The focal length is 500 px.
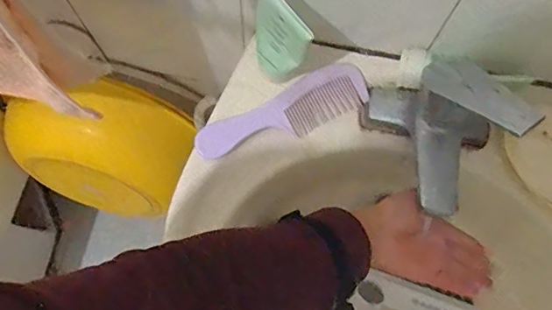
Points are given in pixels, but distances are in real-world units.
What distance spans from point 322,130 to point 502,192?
0.223 metres

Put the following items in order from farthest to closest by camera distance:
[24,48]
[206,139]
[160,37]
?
[160,37] → [206,139] → [24,48]

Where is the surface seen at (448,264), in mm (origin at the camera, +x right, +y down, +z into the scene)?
(163, 103, 468)

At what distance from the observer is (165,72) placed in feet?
2.382

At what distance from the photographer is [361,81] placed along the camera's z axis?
1.737ft

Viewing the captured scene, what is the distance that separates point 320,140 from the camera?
1.730 feet

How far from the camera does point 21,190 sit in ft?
3.199

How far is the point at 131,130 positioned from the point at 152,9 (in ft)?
0.613

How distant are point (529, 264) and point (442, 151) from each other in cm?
18.3

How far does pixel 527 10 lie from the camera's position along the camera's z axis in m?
0.437

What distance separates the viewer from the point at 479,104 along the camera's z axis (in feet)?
1.578

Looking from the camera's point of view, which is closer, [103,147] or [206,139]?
[206,139]

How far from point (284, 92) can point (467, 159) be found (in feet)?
0.771

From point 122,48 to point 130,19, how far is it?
0.168ft

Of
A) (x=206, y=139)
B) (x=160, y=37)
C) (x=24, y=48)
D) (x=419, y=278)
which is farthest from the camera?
(x=160, y=37)

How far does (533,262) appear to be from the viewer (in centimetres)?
53.8

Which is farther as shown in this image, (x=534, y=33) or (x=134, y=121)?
(x=134, y=121)

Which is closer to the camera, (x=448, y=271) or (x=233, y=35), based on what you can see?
(x=448, y=271)

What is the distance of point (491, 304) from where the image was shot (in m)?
0.553

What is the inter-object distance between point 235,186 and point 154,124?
0.274 m

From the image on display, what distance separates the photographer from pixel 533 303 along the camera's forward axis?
1.734 feet

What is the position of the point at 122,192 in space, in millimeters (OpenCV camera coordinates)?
(-243, 59, 785)

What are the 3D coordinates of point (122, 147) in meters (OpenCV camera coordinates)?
(-0.229, -0.011, 0.740)
